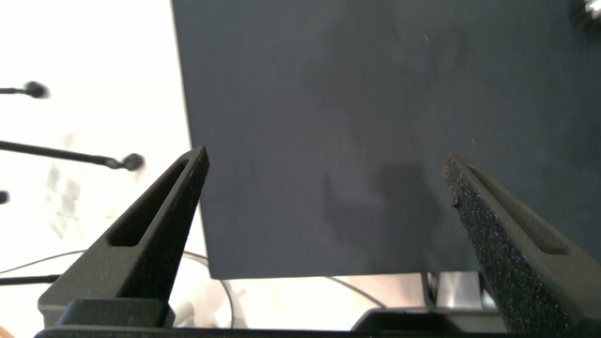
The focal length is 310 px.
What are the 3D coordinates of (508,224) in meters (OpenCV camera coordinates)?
(0.059, 0.016, 0.086)

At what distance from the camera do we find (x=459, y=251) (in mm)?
330

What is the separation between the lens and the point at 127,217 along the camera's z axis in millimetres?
85

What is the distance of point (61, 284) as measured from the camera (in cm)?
6.6

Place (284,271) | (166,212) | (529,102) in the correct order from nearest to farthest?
(166,212), (529,102), (284,271)

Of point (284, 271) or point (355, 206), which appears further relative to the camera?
point (284, 271)

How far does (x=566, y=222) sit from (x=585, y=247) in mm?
29

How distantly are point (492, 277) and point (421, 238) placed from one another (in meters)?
0.265

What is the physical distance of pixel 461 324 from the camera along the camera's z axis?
36.2cm

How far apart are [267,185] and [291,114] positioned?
0.312 feet

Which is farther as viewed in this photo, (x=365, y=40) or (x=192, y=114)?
(x=192, y=114)

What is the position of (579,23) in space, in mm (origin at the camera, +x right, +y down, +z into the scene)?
(262, -136, 285)

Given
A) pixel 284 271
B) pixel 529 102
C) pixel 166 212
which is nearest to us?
pixel 166 212

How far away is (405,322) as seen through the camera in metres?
0.379

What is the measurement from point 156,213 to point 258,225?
0.310m

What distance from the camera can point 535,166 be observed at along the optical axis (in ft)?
1.002

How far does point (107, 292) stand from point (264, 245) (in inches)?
13.35

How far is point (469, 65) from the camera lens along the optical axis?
0.316m

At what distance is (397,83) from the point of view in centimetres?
33.8

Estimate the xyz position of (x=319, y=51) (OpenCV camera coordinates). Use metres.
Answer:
(0.023, -0.139, 0.360)

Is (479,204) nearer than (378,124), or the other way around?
(479,204)

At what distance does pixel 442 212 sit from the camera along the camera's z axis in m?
0.333

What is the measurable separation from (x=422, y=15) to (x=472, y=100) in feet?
0.350
